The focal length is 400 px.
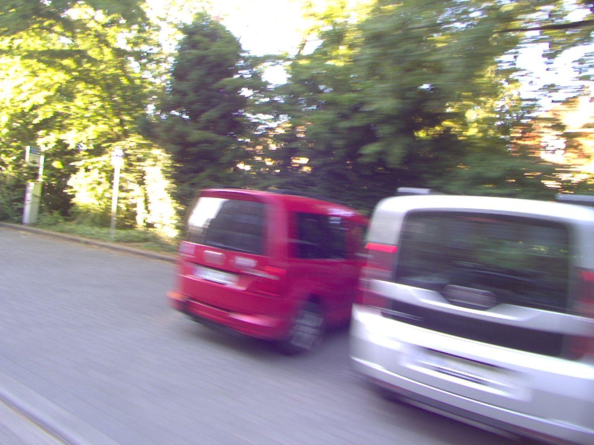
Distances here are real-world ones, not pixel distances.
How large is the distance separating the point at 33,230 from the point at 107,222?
2420 millimetres

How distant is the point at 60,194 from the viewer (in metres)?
19.5

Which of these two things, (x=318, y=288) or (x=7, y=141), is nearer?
(x=318, y=288)

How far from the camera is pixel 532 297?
9.45 ft

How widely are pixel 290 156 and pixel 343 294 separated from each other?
632 centimetres

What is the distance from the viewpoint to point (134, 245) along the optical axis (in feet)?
43.5

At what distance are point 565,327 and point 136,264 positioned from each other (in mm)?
9370

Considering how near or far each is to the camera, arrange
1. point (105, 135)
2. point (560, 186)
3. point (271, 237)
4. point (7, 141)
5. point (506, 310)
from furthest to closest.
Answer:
point (7, 141) → point (105, 135) → point (560, 186) → point (271, 237) → point (506, 310)

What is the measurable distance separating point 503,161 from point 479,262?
5.80m

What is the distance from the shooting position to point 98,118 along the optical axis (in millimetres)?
14354

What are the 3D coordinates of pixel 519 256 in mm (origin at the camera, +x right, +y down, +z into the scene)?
(1512, 224, 2647)

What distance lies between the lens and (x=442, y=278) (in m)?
3.21

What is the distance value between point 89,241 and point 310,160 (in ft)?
25.9

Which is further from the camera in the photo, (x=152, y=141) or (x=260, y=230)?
(x=152, y=141)

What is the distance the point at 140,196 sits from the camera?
1473cm

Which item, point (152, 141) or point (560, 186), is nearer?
point (560, 186)

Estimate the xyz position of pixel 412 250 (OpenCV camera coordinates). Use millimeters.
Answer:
(1112, 260, 3789)

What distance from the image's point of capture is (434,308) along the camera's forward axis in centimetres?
291

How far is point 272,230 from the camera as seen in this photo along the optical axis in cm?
421

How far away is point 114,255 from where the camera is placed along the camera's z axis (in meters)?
11.1

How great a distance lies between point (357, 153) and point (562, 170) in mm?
4055

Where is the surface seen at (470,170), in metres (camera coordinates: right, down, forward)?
(3.59, -1.04, 8.16)

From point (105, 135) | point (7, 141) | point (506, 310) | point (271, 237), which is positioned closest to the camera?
point (506, 310)
